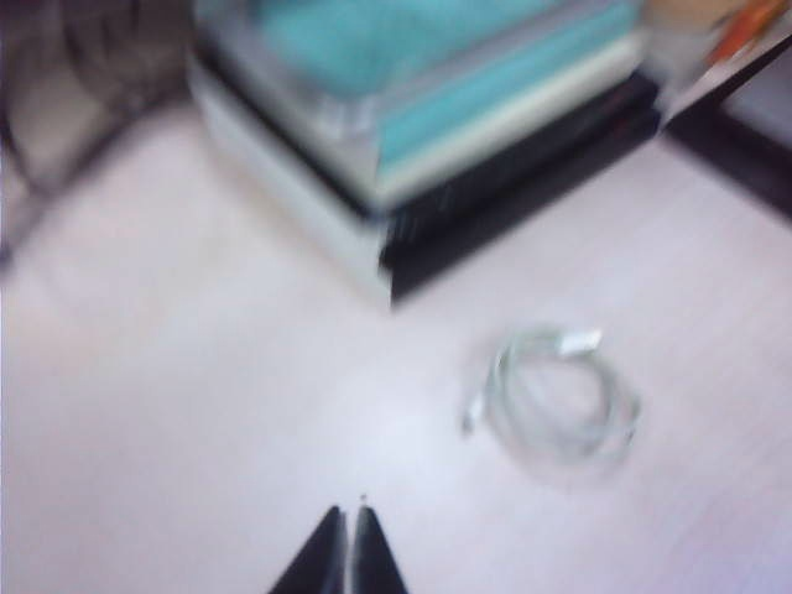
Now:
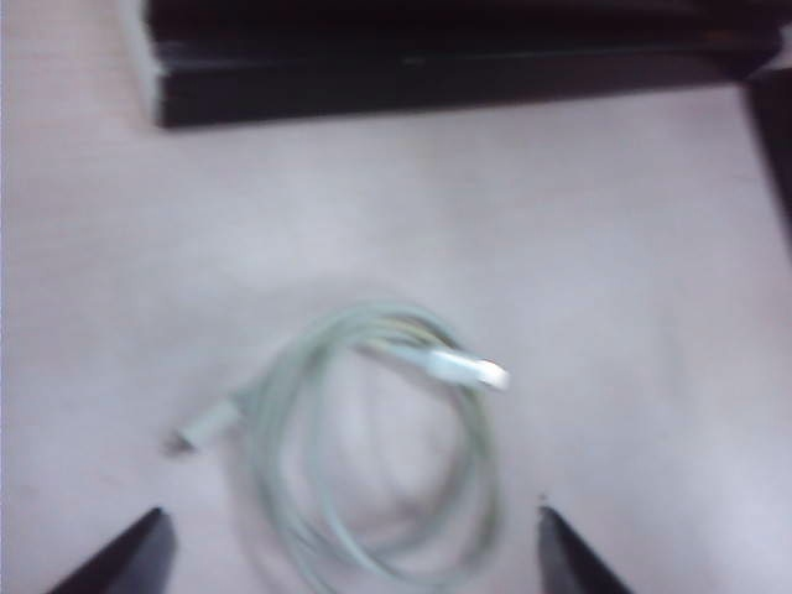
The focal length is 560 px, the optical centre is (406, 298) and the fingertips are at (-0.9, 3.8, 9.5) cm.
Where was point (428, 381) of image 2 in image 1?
[564, 356]
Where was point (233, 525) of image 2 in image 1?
[508, 459]
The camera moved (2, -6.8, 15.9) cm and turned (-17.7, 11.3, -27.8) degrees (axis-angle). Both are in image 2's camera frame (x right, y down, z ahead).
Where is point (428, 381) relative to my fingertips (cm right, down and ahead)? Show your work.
In image 1: (564, 356)
Lens distortion: small
Without the rotation = (564, 356) rotated by (17.7, -11.3, 27.8) degrees = (450, 228)
Shift in y = 228 - 381 = -153 px
Pixels from centre = 228 - 298 = -70 px
Depth = (focal length * move down - pixels from centre * move ahead) / shift = (560 * (-6.8) - (-70) * 15.9) / (-153) = (-3808 - (-1113)) / (-153) = -2695 / (-153) = 17.6 cm
Right of the camera = (x - centre x) * depth / focal length = (428 - 406) * 17.6 / 560 = 0.7 cm
Down from the camera = (y - centre y) * depth / focal length = (381 - 298) * 17.6 / 560 = 2.6 cm
From the fingertips = (right, down, depth) - fingertips = (0.7, 2.6, 17.6) - (-0.9, 3.8, 9.5) = (1.6, -1.2, 8.1) cm
Between the fingers? no
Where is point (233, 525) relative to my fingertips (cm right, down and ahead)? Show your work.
In image 1: (508, 459)
Lens distortion: small
Without the rotation = (508, 459) rotated by (17.7, -11.3, 27.8) degrees = (356, 289)
Shift in y = 289 - 525 = -236 px
Pixels from centre = 289 - 298 = -9 px
Depth = (focal length * move down - pixels from centre * move ahead) / shift = (560 * (-6.8) - (-9) * 15.9) / (-236) = (-3808 - (-143.1)) / (-236) = -3664.9 / (-236) = 15.5 cm
Right of the camera = (x - centre x) * depth / focal length = (233 - 406) * 15.5 / 560 = -4.8 cm
Down from the camera = (y - centre y) * depth / focal length = (525 - 298) * 15.5 / 560 = 6.3 cm
From the fingertips = (right, down, depth) - fingertips = (-4.8, 6.3, 15.5) - (-0.9, 3.8, 9.5) = (-3.9, 2.5, 6.0) cm
Between the fingers? no
